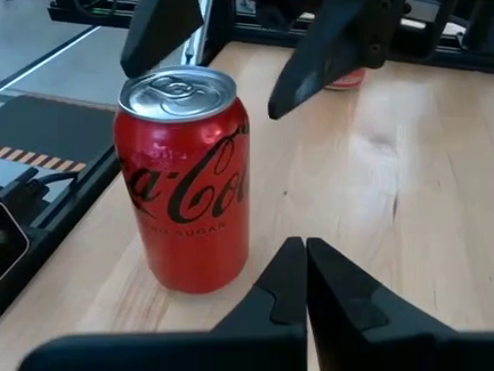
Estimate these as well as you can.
[request] Relative to the gripper's current aim, how far over and up or down is the red cola can at pixel <181, 120> (m)? Answer in JSON. Positive means right and down.
[reply] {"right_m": -0.047, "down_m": -0.029}
[request] Along the direction of approach, how far does the red cola can at pixel <181, 120> lie ahead of the tips (m)? Answer in JSON.
[reply] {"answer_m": 0.058}
